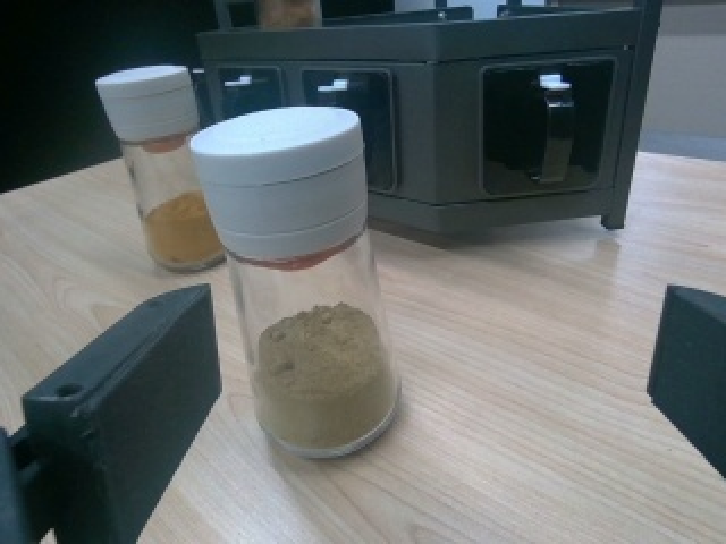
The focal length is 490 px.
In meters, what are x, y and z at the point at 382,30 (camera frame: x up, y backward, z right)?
(0.159, -0.324, 0.013)

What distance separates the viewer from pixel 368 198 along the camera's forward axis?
0.397 metres

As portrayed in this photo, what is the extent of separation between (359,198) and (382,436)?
121mm

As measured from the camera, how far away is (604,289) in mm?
324

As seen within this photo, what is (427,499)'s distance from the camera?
0.206m

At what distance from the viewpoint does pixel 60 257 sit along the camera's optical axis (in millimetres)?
464

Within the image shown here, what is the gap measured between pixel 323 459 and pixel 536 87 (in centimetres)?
25.3

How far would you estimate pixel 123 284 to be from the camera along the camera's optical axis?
406mm

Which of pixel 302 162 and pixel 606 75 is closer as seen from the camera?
pixel 302 162

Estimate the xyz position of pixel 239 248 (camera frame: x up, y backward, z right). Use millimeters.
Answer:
(9, -181, -44)

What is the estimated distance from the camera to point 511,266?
0.363 m

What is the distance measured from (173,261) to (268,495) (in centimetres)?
24.1

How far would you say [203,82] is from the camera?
1.675ft

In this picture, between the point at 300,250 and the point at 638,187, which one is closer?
the point at 300,250

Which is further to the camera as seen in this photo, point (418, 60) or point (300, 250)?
point (418, 60)

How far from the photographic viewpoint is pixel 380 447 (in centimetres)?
23.3
